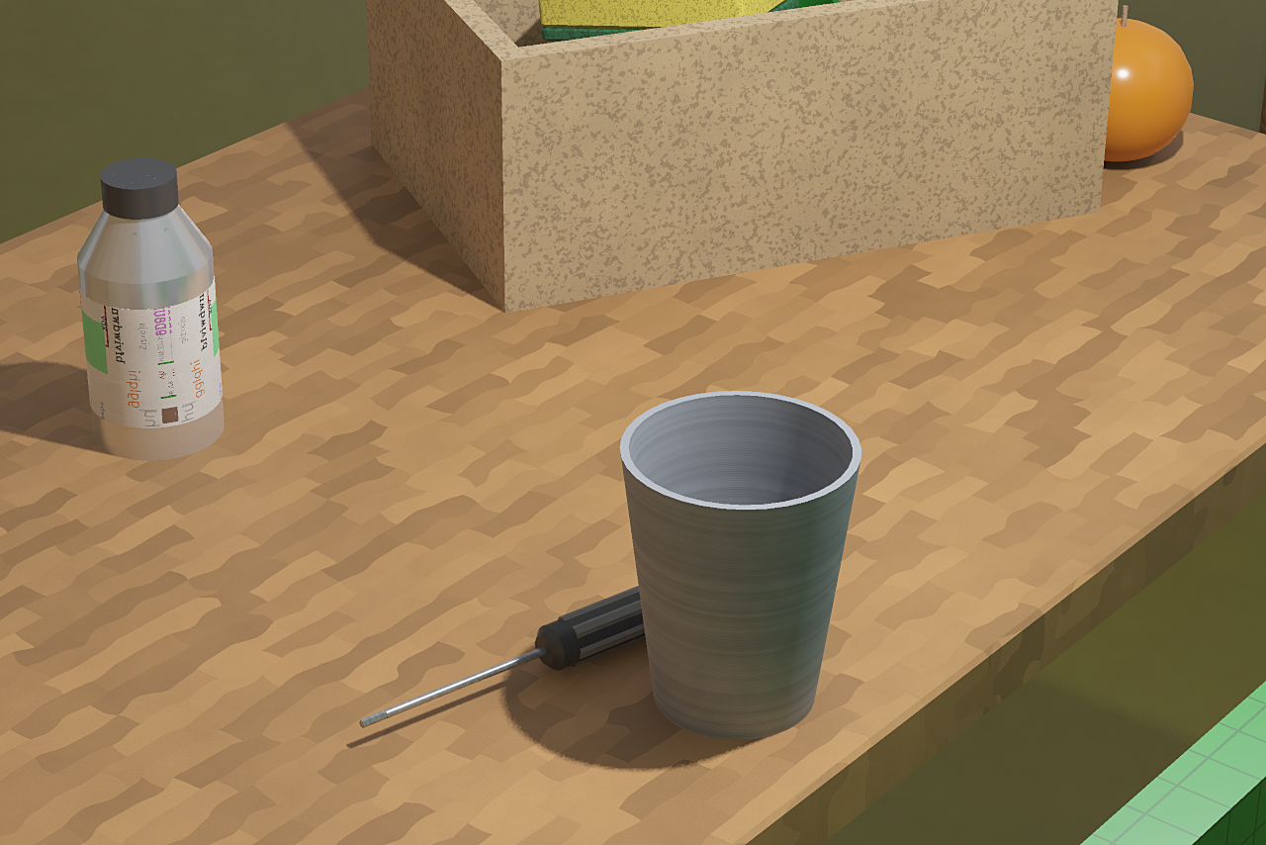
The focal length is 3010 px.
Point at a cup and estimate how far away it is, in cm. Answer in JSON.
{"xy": [738, 563], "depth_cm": 100.6}
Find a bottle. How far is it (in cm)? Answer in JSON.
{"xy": [149, 319], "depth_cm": 119.1}
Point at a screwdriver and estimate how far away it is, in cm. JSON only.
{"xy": [558, 644], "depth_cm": 107.8}
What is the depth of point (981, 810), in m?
2.350
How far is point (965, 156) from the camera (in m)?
1.393
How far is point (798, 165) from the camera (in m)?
1.361
